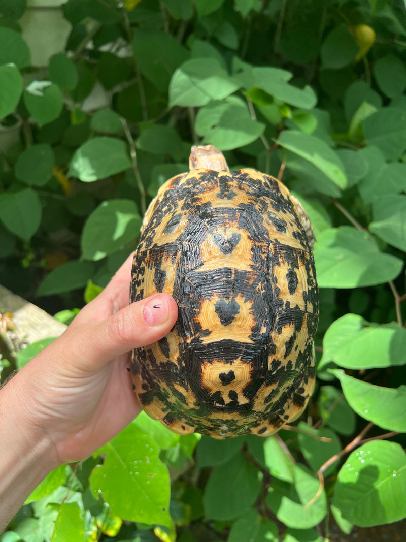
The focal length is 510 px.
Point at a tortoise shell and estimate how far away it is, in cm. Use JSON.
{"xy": [227, 301], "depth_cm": 31.9}
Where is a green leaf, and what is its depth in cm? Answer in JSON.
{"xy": [134, 478], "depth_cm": 33.5}
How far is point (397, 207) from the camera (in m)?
0.435
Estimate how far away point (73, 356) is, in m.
0.321
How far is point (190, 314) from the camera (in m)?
0.325
